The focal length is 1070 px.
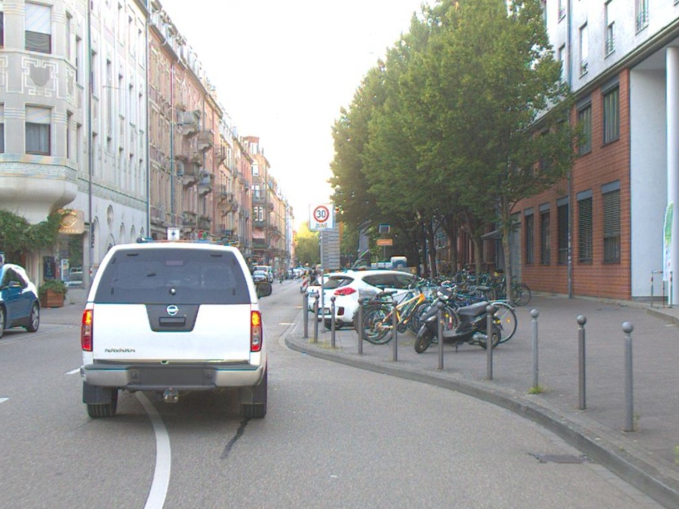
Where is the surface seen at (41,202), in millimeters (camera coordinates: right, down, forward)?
(-11157, -1881, 40144)

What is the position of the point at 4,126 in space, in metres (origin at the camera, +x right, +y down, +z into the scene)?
(-12.28, -4.47, 39.37)

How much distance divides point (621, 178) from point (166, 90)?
43.2m

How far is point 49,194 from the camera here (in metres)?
40.1

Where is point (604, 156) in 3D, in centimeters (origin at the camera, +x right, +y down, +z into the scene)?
(893, -314, 3583)

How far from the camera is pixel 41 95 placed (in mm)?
39836

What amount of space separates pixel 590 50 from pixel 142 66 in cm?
3206

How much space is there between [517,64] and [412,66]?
174 inches

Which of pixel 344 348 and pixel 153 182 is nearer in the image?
pixel 344 348

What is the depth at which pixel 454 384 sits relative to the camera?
568 inches

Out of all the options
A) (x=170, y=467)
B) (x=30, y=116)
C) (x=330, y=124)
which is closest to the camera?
(x=170, y=467)

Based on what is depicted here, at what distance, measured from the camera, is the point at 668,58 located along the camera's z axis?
2947 cm

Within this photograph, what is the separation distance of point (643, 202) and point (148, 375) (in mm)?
25851

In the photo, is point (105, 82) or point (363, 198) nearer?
point (105, 82)

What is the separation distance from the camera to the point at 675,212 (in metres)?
29.4

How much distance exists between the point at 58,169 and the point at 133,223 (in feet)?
59.5

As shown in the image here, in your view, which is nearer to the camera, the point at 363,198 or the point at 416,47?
the point at 416,47

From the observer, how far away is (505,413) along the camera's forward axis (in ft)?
38.7

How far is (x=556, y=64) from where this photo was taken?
3569 cm

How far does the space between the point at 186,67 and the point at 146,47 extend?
1464 cm

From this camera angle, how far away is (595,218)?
37.0 metres

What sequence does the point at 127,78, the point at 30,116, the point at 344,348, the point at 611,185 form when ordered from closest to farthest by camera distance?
the point at 344,348
the point at 611,185
the point at 30,116
the point at 127,78

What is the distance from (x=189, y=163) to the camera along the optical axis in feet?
248
